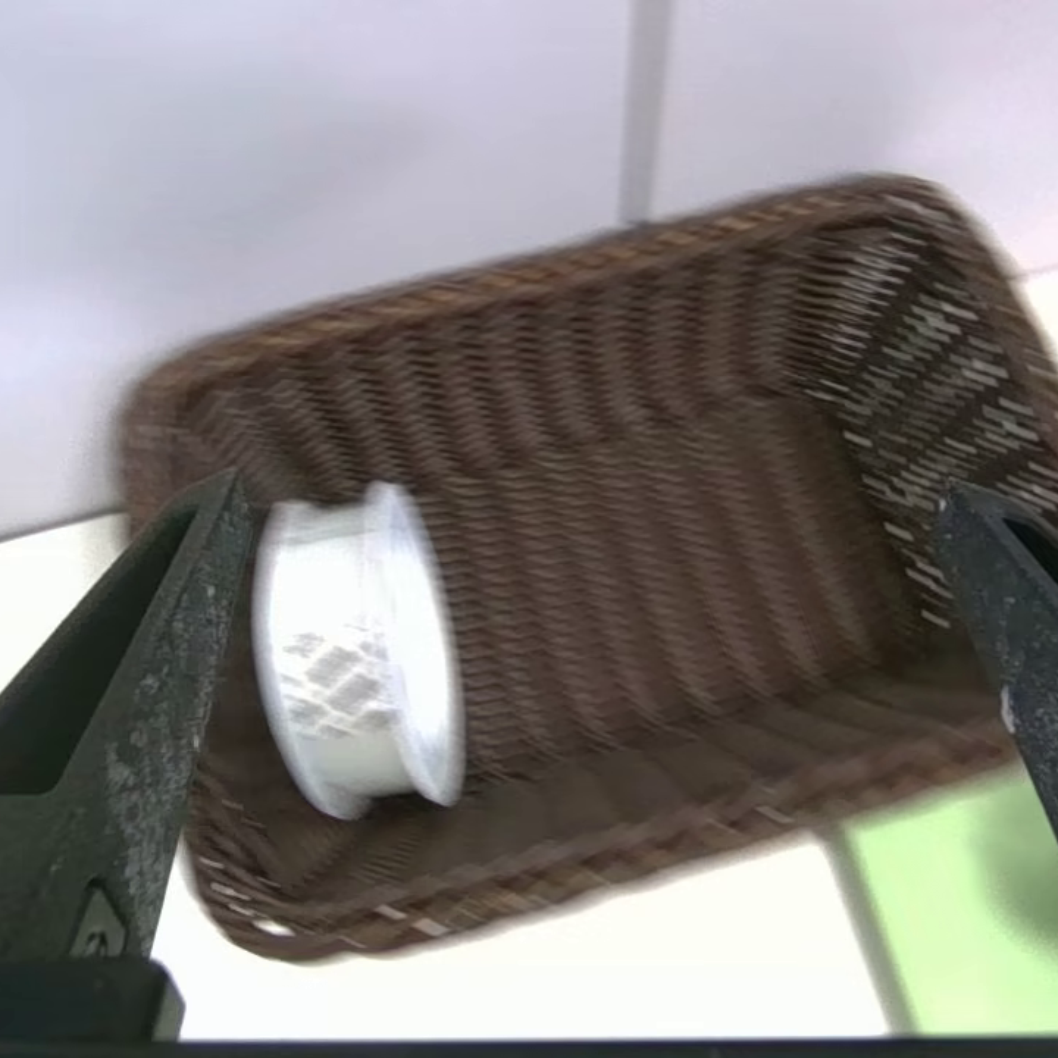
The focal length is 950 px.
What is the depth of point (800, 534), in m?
0.383
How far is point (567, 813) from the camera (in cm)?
29.4
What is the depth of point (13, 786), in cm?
7.8
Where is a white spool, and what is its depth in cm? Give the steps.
Pixel: (356, 663)
Opposite edges: (327, 509), (379, 795)
Size in the image = √((379 - 327)² + (795 - 509)²) = 291 px
Real size ≈ 8.9 cm
Depth = focal length × real size / size in the image = 950 × 8.9 / 291 = 29.1 cm
